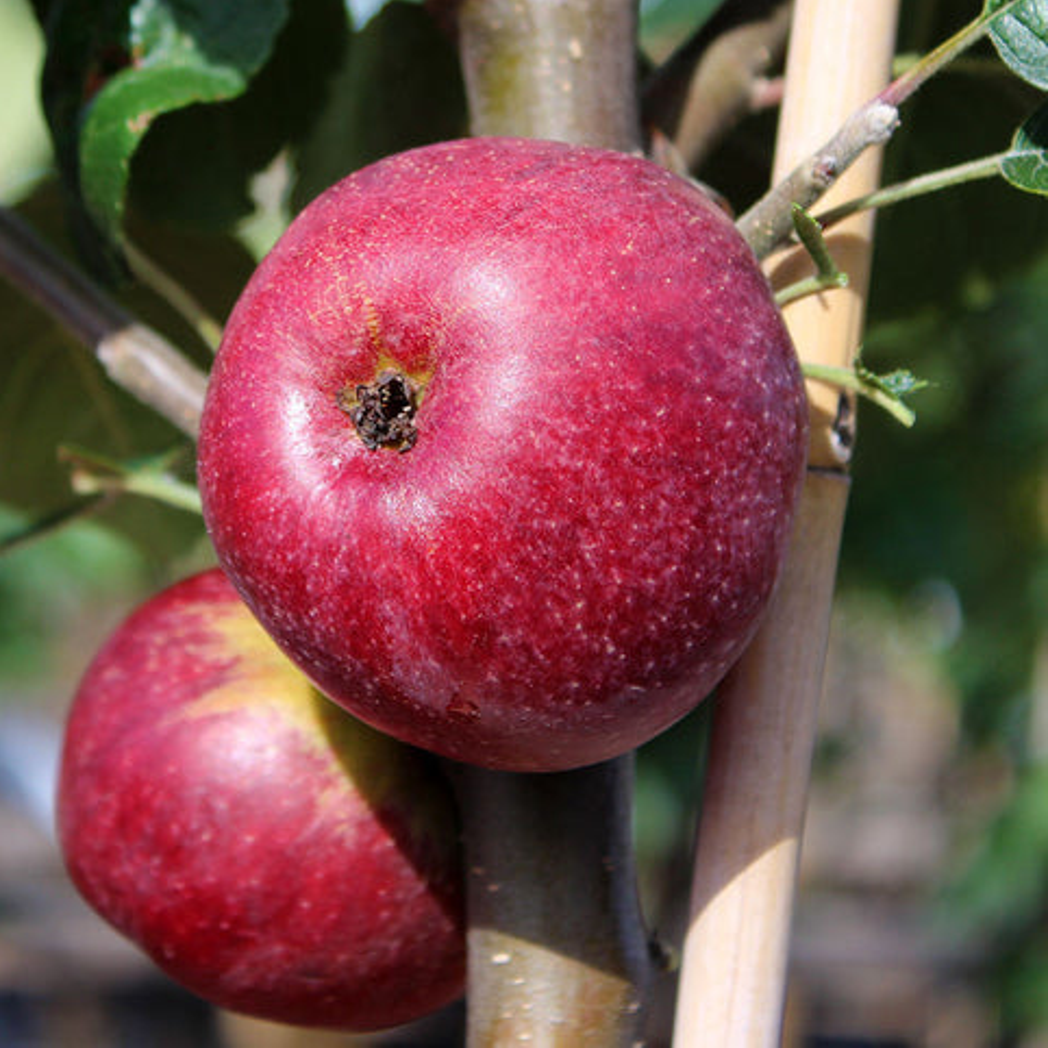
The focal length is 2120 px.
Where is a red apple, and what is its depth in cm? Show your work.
Pixel: (505, 448)
Endpoints: (492, 140), (522, 766)
Size in the image = sqrt((522 - 492)**2 + (766 - 140)**2) = 627 px
Real size ~ 7.3 cm
Depth = focal length * real size / size in the image = 2120 * 7.3 / 627 = 24.7 cm
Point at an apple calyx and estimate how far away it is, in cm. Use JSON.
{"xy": [383, 409], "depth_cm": 25.3}
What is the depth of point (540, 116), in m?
0.296
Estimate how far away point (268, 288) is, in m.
0.258
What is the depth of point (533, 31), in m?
0.299
